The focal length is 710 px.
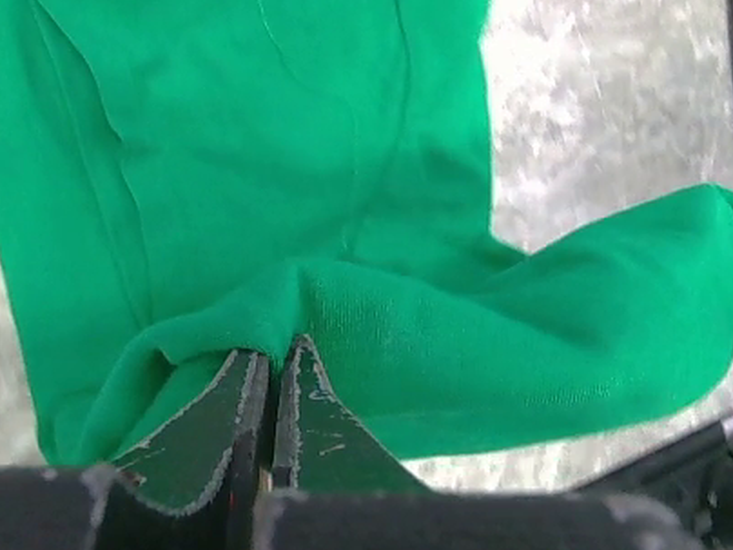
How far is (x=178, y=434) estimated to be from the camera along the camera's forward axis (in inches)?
3.52

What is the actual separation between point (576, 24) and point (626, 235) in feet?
0.83

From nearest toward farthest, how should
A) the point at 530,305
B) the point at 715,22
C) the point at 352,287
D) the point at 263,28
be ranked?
the point at 352,287 → the point at 530,305 → the point at 263,28 → the point at 715,22

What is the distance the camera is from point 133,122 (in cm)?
26.3

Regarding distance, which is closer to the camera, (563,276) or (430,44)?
(563,276)

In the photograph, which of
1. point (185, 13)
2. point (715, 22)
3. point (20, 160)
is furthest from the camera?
point (715, 22)

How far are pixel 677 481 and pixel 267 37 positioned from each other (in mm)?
367

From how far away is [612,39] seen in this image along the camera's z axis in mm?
427

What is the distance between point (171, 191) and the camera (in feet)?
0.90

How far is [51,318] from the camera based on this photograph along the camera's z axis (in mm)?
249

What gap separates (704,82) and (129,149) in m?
0.39

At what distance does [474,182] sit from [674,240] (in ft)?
0.51

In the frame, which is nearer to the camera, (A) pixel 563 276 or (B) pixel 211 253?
(A) pixel 563 276

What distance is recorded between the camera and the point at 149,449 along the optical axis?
0.276 feet

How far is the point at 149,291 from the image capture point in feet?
0.89

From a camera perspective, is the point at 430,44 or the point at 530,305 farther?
the point at 430,44

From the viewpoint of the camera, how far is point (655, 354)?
0.610 feet

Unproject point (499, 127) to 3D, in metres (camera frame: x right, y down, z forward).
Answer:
(0.069, -0.077, 0.377)

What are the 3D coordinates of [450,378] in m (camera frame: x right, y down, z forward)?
(0.019, 0.024, 0.167)

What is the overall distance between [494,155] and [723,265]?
7.21 inches

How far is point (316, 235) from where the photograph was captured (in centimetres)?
30.7

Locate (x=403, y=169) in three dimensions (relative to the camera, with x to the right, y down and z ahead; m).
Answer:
(0.017, -0.049, 0.330)

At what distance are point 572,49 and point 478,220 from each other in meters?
0.13
